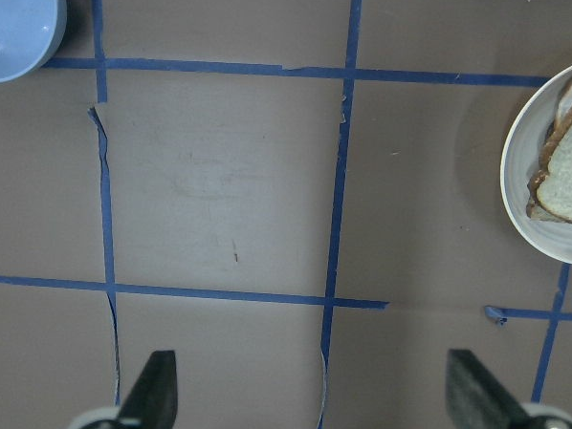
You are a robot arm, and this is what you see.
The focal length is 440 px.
1. To line up sideways with the plate at x=554, y=239, should the gripper move to the left or to the right?
a) left b) right
b) right
2. Can you confirm whether the bread at x=552, y=203 is to the right of the gripper?
a) Yes b) No
a) Yes
